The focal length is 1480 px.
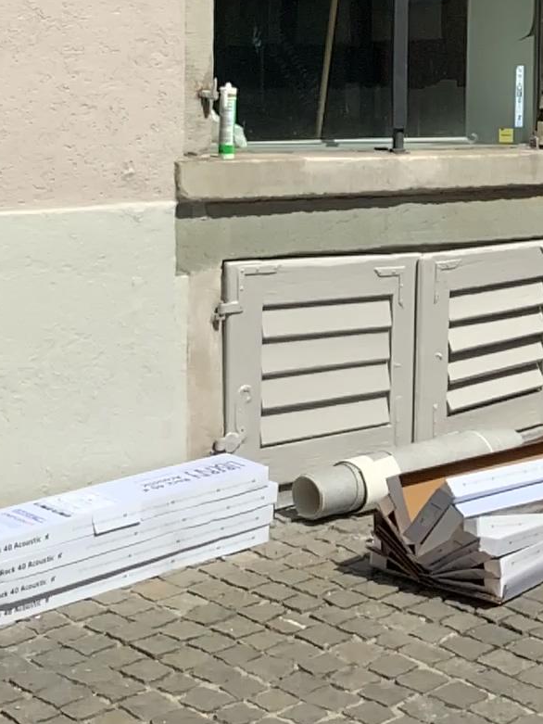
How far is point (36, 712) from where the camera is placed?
11.2ft

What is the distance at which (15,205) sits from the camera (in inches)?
160

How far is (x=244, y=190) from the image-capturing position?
182 inches

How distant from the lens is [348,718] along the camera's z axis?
11.1ft

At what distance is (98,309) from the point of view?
4298mm

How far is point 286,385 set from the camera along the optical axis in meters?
4.90

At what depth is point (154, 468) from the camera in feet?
14.7

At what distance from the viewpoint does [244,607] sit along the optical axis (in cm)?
402
